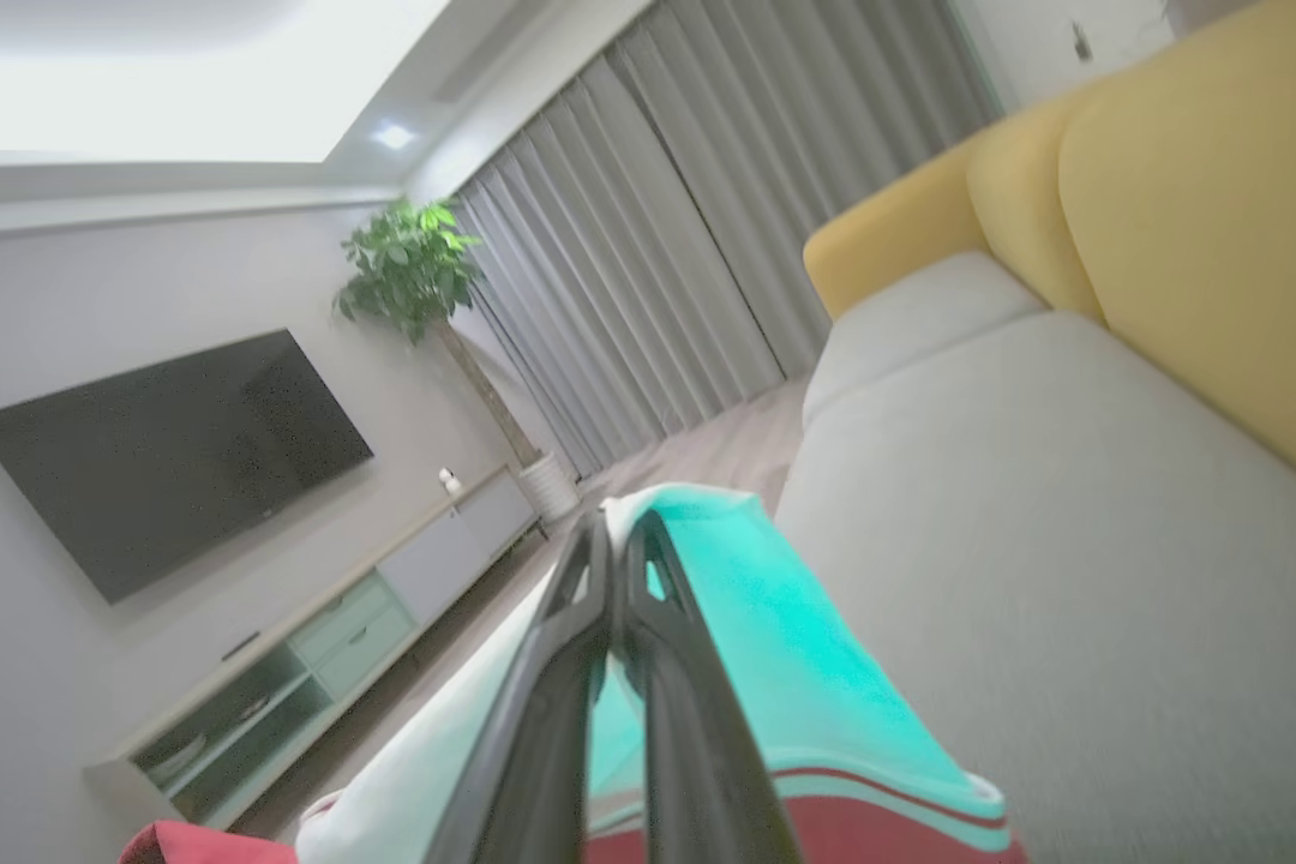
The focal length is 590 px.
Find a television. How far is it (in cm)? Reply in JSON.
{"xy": [168, 455], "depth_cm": 220.2}
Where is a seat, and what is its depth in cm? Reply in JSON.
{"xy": [1069, 527], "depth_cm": 54.5}
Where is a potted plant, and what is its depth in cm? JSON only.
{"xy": [408, 264], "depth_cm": 323.4}
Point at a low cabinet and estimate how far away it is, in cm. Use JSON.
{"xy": [324, 660], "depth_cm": 212.5}
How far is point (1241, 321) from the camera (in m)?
0.553
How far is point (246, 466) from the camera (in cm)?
242.1
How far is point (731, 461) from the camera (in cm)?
271.5
